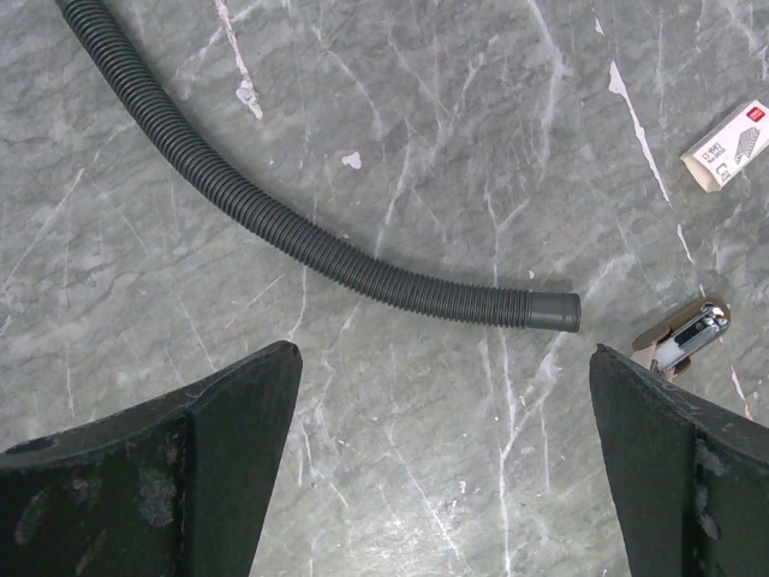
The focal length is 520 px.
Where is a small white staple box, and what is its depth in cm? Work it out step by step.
Pixel: (750, 129)
Edge pixels: (717, 126), (748, 161)
Size in the image = sqrt((748 - 717)^2 + (161 - 126)^2) = 47 px
True size ≈ 2.9 cm
Distance = focal length * true size / size in the image = 520 * 2.9 / 47 = 32.1 cm
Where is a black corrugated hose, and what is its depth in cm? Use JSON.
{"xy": [501, 307], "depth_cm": 31.4}
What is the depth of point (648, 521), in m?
0.10
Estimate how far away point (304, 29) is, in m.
0.33
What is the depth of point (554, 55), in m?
0.34
